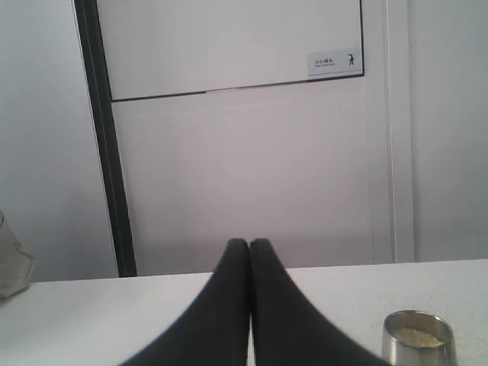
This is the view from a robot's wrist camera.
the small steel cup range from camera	0.370 m.
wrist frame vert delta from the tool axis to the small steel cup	Down by 0.227 m.
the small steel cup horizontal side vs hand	Right.
